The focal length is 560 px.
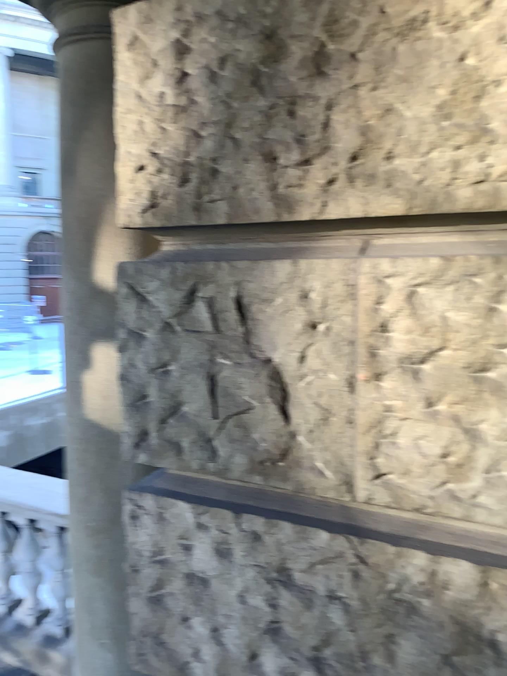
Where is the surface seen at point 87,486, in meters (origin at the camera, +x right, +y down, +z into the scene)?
(-0.53, 0.50, 1.81)

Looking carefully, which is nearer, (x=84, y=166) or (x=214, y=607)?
(x=214, y=607)

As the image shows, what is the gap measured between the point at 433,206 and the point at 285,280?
287mm

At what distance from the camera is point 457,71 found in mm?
879

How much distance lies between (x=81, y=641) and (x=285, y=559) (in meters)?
1.17

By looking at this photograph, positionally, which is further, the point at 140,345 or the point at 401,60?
the point at 140,345

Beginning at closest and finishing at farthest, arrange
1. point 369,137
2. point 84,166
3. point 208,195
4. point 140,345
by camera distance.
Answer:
point 369,137 < point 208,195 < point 140,345 < point 84,166

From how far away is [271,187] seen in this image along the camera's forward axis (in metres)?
1.04

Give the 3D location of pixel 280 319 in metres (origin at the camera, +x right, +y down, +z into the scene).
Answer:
(0.05, -0.02, 1.04)

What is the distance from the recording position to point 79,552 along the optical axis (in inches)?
72.6

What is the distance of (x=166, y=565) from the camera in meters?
1.23

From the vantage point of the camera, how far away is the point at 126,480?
1761mm

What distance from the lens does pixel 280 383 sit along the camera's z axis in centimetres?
107

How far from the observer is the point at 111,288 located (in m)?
1.69

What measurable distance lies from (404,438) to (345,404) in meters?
0.12

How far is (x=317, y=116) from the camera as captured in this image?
981 mm

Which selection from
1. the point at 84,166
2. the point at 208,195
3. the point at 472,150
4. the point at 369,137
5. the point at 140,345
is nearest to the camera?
the point at 472,150

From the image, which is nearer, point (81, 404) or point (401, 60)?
point (401, 60)

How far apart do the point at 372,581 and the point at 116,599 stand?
3.71 ft

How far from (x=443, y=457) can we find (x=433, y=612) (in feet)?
0.94

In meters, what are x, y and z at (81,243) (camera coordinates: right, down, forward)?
(-0.53, -0.27, 1.75)

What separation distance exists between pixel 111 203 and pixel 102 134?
0.21m

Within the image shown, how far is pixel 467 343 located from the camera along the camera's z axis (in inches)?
35.8
